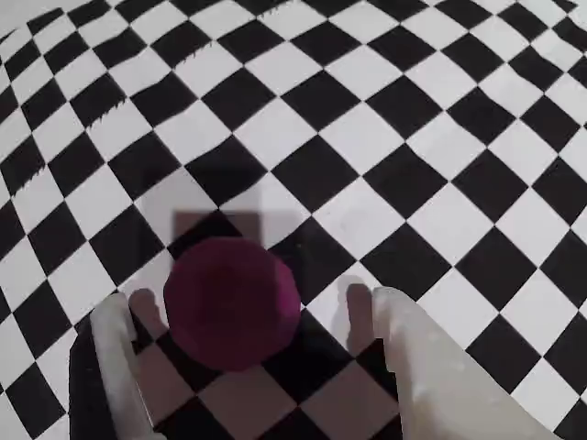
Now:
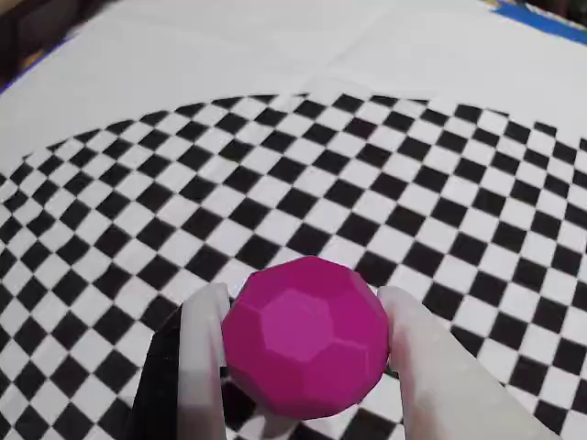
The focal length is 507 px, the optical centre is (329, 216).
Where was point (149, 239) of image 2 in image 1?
[390, 189]
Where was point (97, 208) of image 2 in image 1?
[286, 95]
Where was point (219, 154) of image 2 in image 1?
[513, 63]
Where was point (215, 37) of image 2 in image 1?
out of view
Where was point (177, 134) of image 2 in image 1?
[440, 4]
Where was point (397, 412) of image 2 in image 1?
out of view
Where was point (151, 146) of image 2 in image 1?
[395, 9]
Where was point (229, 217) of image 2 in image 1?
[536, 187]
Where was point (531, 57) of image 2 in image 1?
out of view
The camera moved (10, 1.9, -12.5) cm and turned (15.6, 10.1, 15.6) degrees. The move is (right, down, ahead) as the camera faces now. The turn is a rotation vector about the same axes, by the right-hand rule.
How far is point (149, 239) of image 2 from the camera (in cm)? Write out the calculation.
In image 1: (390, 189)
Lens distortion: too large to triangulate
Estimated depth ~ 27.6 cm
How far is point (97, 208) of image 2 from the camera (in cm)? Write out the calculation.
In image 1: (286, 95)
Lens distortion: too large to triangulate
Estimated depth ~ 29.1 cm
